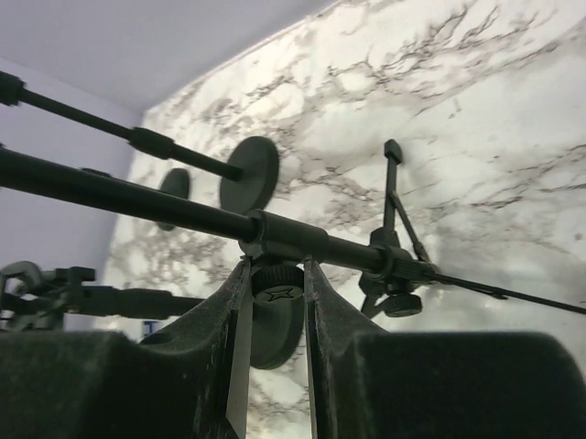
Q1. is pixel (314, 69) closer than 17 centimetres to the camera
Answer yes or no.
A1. No.

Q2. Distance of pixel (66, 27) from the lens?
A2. I'd estimate 60 centimetres.

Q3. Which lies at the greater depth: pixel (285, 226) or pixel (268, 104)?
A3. My answer is pixel (268, 104).

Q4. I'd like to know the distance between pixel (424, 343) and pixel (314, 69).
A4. About 42 centimetres.

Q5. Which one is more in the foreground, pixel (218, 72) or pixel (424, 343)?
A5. Closer: pixel (424, 343)

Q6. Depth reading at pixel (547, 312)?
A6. I'd say 20 centimetres.

